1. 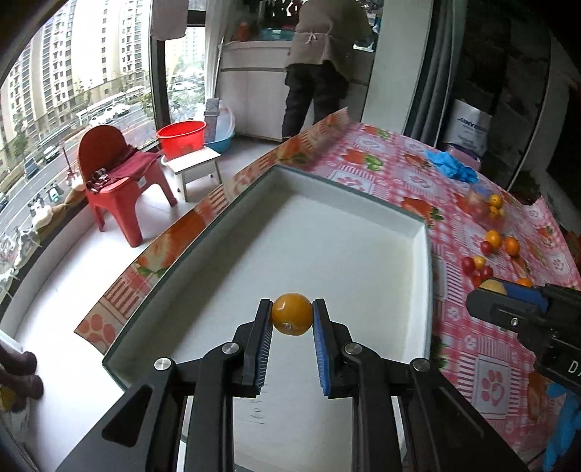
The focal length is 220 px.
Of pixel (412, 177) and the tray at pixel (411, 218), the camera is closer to the tray at pixel (411, 218).
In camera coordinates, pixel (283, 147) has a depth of 33.8 cm.
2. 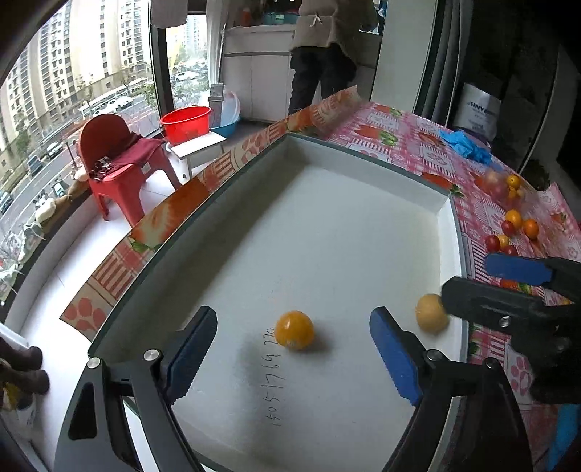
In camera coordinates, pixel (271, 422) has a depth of 10.1 cm.
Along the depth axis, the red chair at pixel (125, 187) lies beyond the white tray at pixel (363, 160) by 50.0 cm.
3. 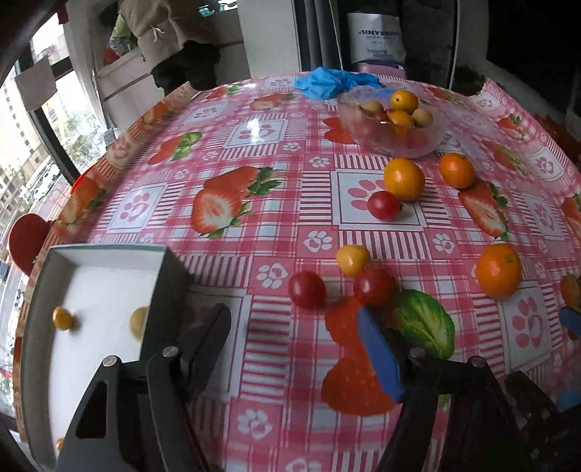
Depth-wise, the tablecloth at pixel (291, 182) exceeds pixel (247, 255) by 3.9 cm.
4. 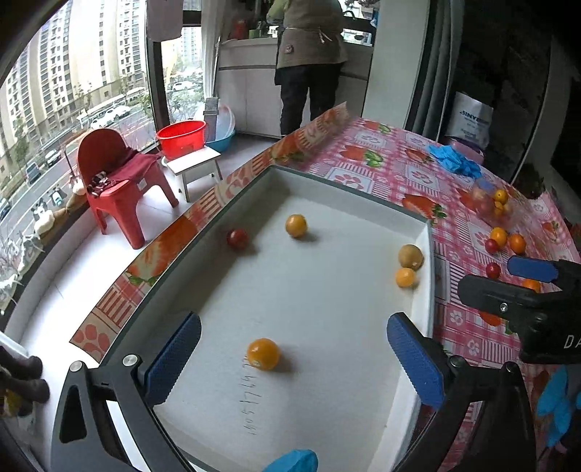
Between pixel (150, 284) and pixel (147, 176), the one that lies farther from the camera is pixel (147, 176).
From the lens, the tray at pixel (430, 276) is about 18.0 cm away.
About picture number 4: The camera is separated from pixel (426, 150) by 49.6 cm.
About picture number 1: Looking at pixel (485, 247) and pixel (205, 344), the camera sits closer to pixel (205, 344).
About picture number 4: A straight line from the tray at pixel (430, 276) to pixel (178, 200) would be 127.4 cm long.
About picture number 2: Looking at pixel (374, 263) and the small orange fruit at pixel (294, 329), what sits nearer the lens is the small orange fruit at pixel (294, 329).
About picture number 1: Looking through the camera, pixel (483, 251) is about 26.7 cm away.
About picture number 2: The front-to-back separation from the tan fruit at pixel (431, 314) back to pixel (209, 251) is 3.9 cm.
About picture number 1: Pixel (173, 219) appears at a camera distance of 105.7 cm.
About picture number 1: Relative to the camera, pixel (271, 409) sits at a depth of 13.0 cm.
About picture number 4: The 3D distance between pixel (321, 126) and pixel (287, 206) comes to 29.3 cm.
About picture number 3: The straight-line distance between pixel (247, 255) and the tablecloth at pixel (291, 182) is 8.2 cm.
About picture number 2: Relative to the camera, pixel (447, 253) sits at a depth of 17.8 cm.
